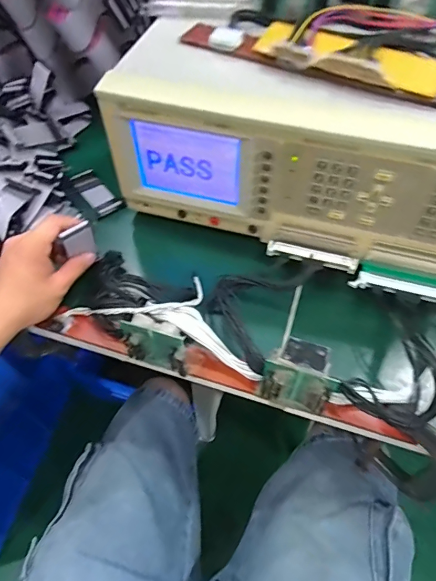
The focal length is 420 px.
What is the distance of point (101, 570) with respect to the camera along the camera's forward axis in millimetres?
451

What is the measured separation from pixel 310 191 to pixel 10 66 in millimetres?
634

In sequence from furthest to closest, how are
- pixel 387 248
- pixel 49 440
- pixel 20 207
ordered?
pixel 49 440
pixel 20 207
pixel 387 248

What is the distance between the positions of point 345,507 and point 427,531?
83.3cm

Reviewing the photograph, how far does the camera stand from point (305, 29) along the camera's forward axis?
1.396 ft

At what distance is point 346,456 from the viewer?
52.7 centimetres

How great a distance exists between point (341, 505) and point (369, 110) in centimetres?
43.8

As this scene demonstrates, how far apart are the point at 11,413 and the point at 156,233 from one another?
569 mm

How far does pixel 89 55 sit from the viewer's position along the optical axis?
0.58m

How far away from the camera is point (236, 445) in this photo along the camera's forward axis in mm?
1135

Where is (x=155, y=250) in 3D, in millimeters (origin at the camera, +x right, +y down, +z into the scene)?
(-81, -52, 544)

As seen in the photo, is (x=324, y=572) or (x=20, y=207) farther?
(x=20, y=207)

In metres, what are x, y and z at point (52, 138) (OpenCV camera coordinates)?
(-0.255, -0.234, 0.642)

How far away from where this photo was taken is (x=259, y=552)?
1.710 ft

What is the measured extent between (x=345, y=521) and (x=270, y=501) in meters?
0.12

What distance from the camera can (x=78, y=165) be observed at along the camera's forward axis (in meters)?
0.63

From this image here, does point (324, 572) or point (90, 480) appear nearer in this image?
point (324, 572)

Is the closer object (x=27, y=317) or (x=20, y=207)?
(x=27, y=317)

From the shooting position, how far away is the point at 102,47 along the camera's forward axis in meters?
0.58

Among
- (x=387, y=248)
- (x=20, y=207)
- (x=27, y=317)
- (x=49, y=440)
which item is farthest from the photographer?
(x=49, y=440)

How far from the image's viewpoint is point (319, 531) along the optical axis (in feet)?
1.58

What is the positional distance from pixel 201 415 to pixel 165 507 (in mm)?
463

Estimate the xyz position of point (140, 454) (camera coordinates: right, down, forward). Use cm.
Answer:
(-10.7, 22.6, 57.4)
